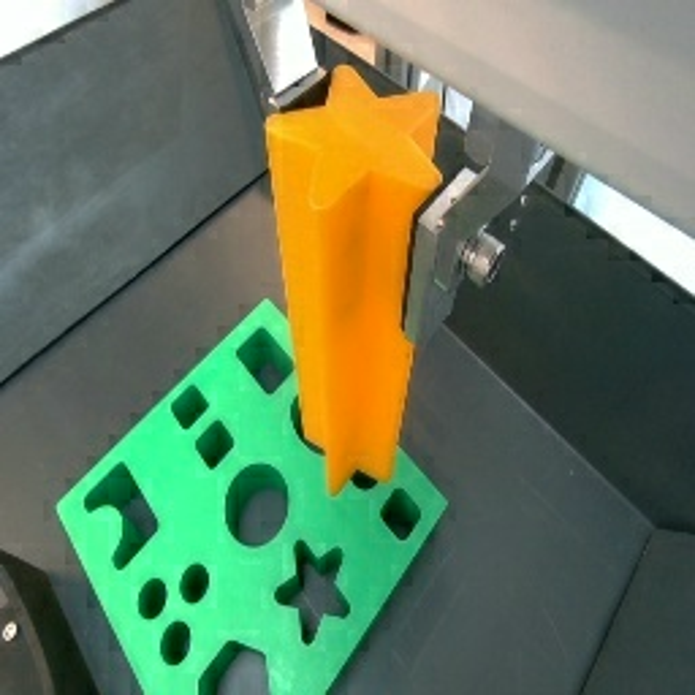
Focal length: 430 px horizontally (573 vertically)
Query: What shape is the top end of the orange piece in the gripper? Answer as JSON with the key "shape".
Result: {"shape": "star"}
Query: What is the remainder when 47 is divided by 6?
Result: The remainder is 5, because 6 times 7 is 42 and 47 minus 42 is 5.
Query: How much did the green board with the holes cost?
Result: I can't tell the price of the green board from a photo.
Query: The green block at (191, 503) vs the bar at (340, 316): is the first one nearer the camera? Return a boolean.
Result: False
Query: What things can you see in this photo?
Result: I can see an orange piece held in metal gripper jaws, a green board with cut-out holes, and dark grey panels around them.
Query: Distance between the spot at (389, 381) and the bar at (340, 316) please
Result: Around 3.7 centimeters.
